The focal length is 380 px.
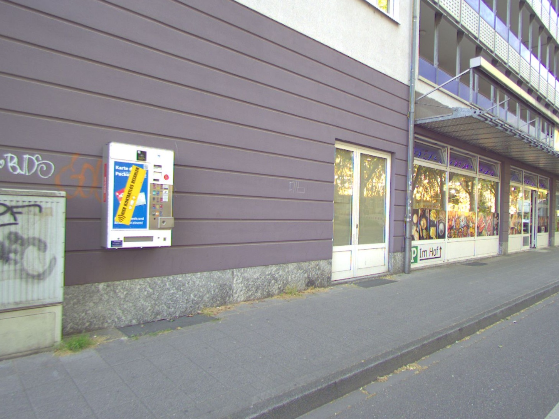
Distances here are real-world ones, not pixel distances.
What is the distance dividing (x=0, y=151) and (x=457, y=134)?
928 centimetres

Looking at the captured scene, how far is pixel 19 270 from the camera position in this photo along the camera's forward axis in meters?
3.29

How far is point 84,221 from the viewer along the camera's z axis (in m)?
3.92

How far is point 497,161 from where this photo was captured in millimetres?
12497

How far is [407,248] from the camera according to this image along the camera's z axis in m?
8.08

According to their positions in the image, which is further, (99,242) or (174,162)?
(174,162)

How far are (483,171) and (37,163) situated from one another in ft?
45.6

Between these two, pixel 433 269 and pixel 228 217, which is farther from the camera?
pixel 433 269

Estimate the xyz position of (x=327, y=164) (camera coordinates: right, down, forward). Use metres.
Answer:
(0.80, -0.72, 6.37)

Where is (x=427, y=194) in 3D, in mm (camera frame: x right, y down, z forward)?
(10892, -1074, 27778)

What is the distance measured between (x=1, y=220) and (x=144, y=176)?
1.30m

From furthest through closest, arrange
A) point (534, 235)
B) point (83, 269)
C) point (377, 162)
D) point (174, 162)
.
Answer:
point (534, 235), point (377, 162), point (174, 162), point (83, 269)

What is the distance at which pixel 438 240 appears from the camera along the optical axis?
30.8 feet

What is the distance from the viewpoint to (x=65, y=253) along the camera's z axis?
3.80 meters

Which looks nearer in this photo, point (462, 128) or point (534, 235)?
point (462, 128)

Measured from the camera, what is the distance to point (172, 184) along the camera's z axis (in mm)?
4244

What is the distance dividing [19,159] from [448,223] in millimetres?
9180

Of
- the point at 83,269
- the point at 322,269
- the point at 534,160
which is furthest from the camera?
the point at 534,160

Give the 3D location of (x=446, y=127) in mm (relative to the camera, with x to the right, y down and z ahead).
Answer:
(3899, -1843, 8810)

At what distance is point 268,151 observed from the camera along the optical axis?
18.2ft

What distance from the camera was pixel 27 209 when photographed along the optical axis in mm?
3320

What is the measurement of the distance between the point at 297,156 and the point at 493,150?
27.3 ft

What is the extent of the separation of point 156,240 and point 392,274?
5063 millimetres
